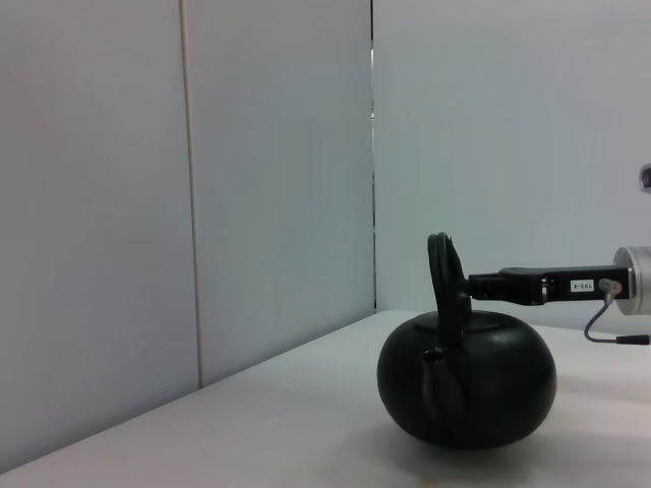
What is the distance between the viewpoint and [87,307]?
53.8 centimetres

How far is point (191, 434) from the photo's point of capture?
54.1 centimetres

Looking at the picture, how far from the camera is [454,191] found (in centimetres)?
90.8

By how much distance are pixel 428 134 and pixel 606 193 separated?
0.254 meters

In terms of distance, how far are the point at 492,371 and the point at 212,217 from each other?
35.5 centimetres

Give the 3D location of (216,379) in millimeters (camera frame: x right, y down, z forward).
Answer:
(-112, 146, 681)

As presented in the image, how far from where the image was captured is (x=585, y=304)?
84.2 centimetres

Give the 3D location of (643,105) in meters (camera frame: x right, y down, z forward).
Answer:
(0.399, -0.174, 0.769)

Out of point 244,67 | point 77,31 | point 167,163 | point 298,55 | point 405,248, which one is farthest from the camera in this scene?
point 405,248

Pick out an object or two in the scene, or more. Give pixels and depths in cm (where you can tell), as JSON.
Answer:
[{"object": "handle", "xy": [442, 268]}, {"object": "teapot", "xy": [478, 390], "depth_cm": 41.3}]

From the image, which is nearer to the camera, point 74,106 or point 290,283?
point 74,106

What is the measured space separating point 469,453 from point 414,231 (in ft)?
1.652

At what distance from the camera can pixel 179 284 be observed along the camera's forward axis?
62.7 centimetres

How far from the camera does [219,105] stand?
66.0 cm

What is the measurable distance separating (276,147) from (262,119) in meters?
0.040

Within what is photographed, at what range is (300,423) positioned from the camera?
555 millimetres

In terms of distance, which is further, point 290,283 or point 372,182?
point 372,182

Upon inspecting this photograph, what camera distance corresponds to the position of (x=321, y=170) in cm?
83.6
